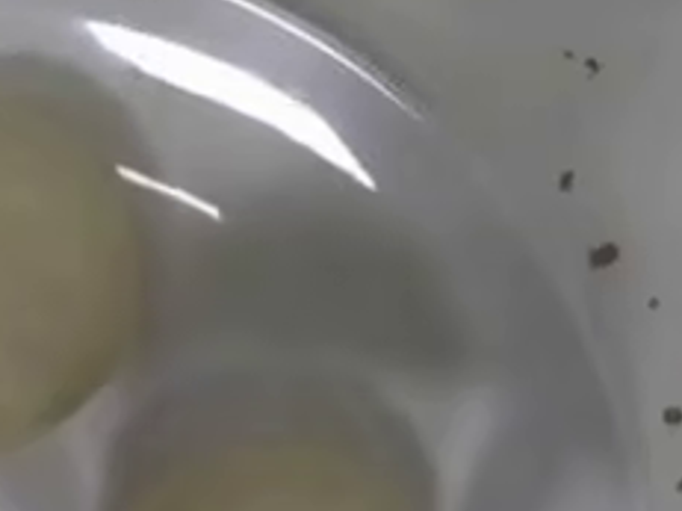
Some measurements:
[INFO] the surface at column 90, row 459 camera depth: 9.5 inches
[INFO] the surface at column 589, row 279 range from camera: 10.3 inches
[INFO] lens-to-surface at column 405, row 39 distance: 10.1 inches
[INFO] front-most of the surface at column 662, row 63, the surface at column 48, row 160: The surface at column 48, row 160
[INFO] the surface at column 574, row 225 depth (from camera): 10.3 inches
